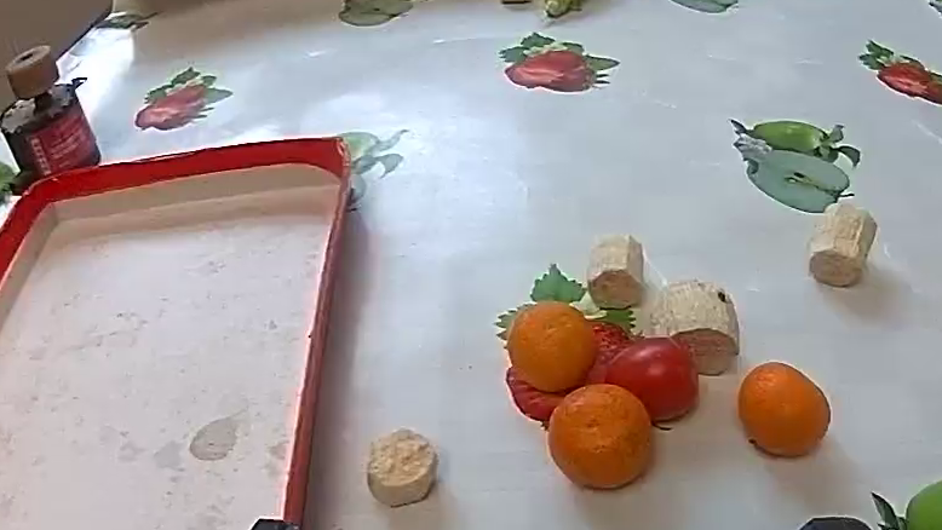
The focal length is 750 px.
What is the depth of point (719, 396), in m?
0.292
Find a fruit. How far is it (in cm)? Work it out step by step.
Location: (781, 405)
Edges: (751, 439), (810, 380)
Span in the image = sqrt((810 - 751)^2 + (439 - 380)^2) = 83 px
Actual span: about 3.0 cm
Depth = focal length * actual span / span in the image = 750 * 3.0 / 83 = 27.1 cm
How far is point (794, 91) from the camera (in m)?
0.461
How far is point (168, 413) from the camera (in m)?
0.286
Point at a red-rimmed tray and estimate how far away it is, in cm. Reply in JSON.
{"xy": [109, 405], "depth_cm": 28.8}
